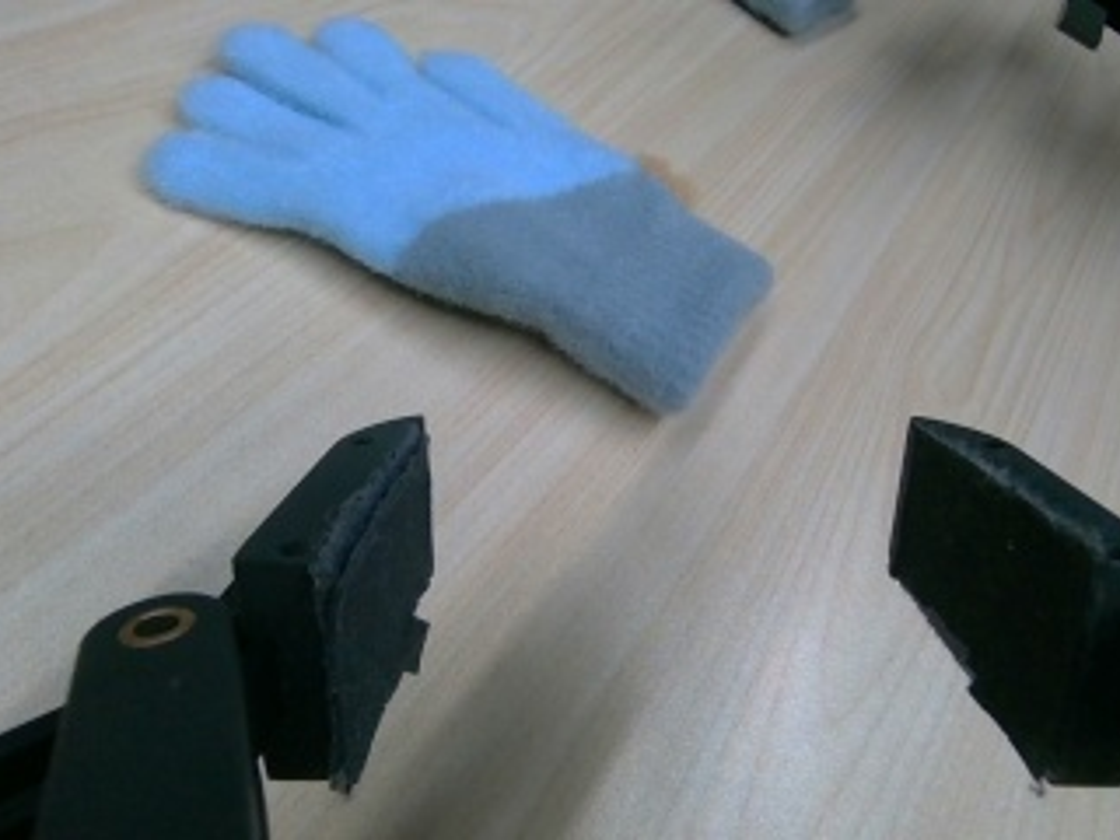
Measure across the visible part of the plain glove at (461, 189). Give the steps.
Actual size: about 13.4 cm
Edge pixels: (199, 77), (746, 311)
Size in the image = sqrt((746 - 199)^2 + (311 - 77)^2) = 595 px
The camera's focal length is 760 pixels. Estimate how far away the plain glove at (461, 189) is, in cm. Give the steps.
Depth = focal length * actual size / size in the image = 760 * 13.4 / 595 = 17.1 cm
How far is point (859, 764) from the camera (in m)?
0.14
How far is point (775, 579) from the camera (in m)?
0.15
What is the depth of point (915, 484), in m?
0.10
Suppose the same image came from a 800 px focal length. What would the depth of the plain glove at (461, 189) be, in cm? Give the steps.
Depth = focal length * actual size / size in the image = 800 * 13.4 / 595 = 18.0 cm
